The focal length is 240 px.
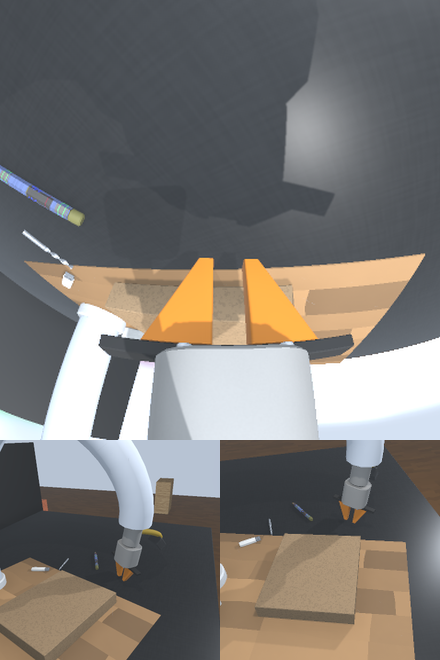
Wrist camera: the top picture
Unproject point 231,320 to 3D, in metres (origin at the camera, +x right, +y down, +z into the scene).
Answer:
(0.009, 0.075, 0.166)

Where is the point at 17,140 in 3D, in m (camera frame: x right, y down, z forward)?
(-0.129, -0.051, 0.107)

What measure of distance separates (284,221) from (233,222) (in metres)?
0.029

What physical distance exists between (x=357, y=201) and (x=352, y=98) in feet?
0.176

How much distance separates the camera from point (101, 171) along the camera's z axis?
119 millimetres

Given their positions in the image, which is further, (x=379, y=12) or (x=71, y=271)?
(x=71, y=271)

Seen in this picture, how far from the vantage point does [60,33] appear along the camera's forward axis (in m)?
0.062

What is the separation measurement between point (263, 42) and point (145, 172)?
0.082 m

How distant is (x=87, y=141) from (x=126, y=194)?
0.126 ft

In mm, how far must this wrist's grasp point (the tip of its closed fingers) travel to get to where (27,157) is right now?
145

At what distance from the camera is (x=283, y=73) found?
0.234 feet

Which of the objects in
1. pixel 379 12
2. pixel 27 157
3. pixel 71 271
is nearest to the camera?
pixel 379 12

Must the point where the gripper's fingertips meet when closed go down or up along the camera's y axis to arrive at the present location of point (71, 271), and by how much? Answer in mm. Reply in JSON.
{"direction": "down", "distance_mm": 40}

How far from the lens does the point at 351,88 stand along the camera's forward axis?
6.9 centimetres

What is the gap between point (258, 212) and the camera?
0.124 meters

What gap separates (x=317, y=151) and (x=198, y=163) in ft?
0.175

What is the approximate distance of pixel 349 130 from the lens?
0.269 ft

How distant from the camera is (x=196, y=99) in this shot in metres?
0.084

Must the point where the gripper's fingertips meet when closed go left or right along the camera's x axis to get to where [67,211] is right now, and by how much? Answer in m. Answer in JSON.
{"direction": "left", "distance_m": 0.110}

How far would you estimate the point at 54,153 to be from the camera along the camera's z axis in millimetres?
113

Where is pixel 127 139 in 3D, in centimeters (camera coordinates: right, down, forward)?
(-4.3, -3.8, 10.2)

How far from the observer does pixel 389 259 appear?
0.134m

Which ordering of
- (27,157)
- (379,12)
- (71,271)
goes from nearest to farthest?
(379,12) < (27,157) < (71,271)

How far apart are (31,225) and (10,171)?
0.244 feet

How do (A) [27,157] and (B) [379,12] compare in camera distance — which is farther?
(A) [27,157]

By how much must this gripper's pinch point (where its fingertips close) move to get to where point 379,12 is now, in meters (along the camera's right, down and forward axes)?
(0.051, -0.092, -0.075)
